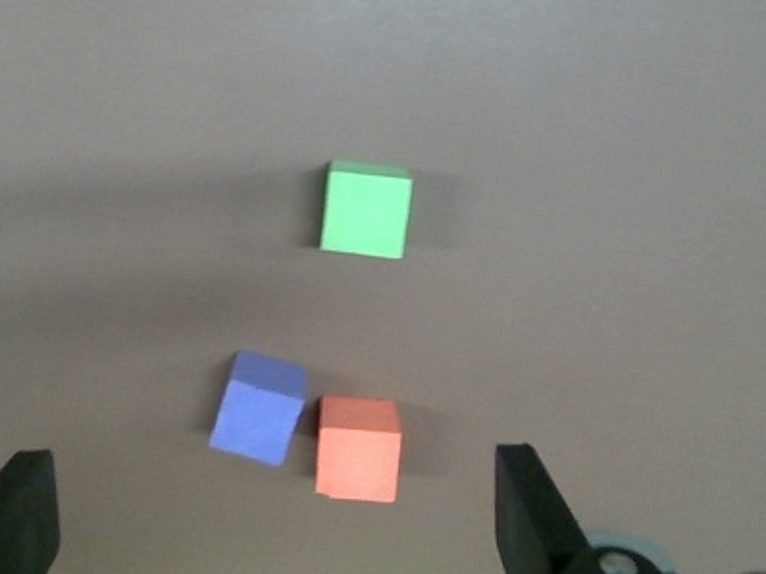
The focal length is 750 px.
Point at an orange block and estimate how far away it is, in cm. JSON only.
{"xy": [358, 430], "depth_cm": 57.9}
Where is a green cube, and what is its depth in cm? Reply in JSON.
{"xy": [368, 195], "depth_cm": 54.5}
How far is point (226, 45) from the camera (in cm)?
57.9
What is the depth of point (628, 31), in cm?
58.5
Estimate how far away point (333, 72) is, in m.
0.585
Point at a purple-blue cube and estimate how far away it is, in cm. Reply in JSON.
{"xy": [266, 393], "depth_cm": 56.8}
